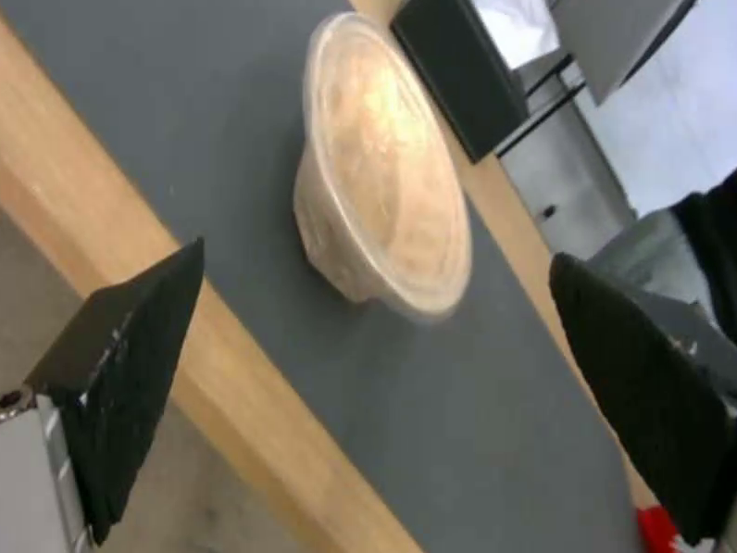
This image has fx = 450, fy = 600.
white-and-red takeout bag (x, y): Not in view.
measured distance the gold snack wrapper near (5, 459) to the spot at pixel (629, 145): Not in this picture.
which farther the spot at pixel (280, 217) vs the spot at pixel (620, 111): The spot at pixel (620, 111).
